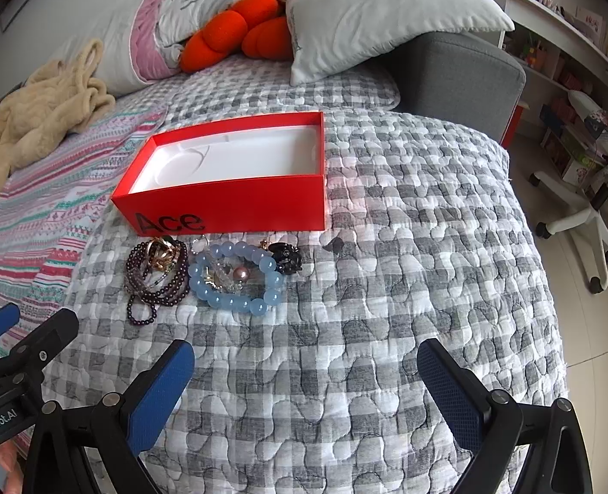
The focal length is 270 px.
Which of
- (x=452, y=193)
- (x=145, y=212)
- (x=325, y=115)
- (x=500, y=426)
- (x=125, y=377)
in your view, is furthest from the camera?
(x=325, y=115)

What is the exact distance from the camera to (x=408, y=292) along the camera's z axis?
176 millimetres

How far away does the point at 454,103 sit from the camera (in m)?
0.317

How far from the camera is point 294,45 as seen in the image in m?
0.373

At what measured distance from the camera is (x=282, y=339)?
6.44 inches

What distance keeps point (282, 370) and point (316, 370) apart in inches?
0.85

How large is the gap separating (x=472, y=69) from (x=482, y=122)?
9.8cm

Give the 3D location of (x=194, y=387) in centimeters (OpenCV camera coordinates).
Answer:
(-7.3, 9.1, 14.6)

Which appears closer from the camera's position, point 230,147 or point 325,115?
point 230,147

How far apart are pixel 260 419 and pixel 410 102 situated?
0.451m

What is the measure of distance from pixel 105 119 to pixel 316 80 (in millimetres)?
599

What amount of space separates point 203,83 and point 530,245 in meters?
0.664

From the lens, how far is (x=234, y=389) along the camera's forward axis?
5.75 inches

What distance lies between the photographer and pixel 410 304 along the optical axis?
0.555 feet

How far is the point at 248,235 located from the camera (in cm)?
21.5

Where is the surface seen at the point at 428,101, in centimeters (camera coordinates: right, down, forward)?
(18.8, -22.6, 32.9)

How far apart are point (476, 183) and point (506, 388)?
20.3 cm

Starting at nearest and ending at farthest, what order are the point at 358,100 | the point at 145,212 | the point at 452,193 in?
the point at 145,212
the point at 452,193
the point at 358,100

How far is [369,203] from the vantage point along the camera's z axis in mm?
223

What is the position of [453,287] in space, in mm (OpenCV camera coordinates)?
(111, 28, 174)

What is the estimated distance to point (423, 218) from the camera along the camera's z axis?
210mm

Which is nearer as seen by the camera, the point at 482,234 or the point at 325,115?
the point at 482,234

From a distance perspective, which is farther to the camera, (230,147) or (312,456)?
(230,147)
